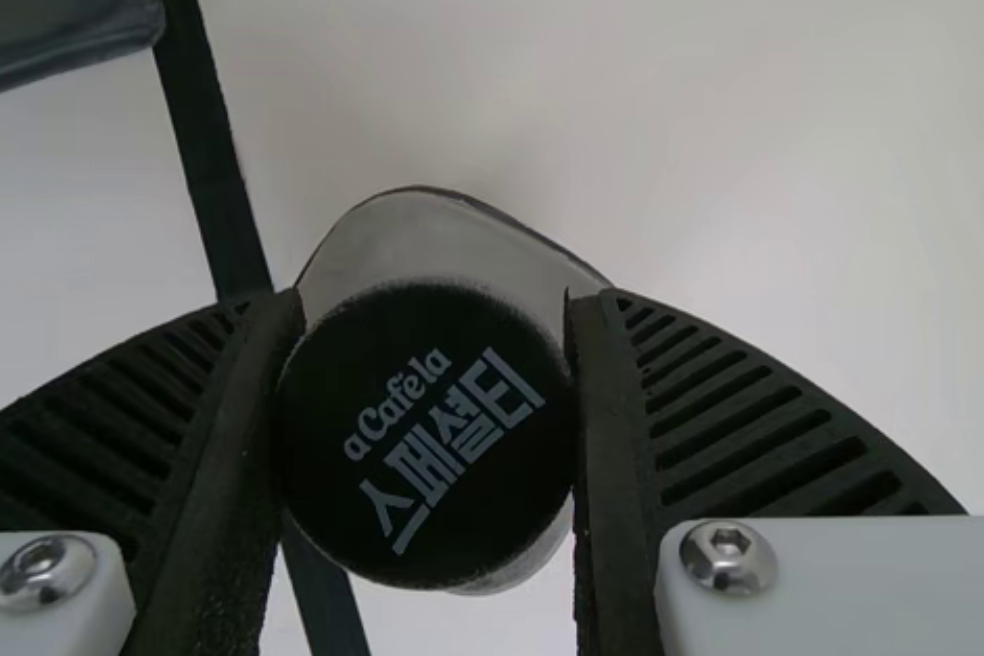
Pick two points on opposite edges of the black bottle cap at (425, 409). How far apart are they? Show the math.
Actual size ≈ 3.7 cm
Edge pixels: (425, 283), (425, 588)
Size in pixels = 588 − 283 = 305 px
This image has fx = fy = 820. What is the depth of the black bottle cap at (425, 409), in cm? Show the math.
Distance = focal length × actual size ÷ size in pixels = 820 × 3.7 ÷ 305 = 9.9 cm
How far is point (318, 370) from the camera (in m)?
0.10
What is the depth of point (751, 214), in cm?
28.1
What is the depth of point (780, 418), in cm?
8.6
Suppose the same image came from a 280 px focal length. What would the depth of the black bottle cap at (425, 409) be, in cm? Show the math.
Distance = focal length × actual size ÷ size in pixels = 280 × 3.7 ÷ 305 = 3.4 cm
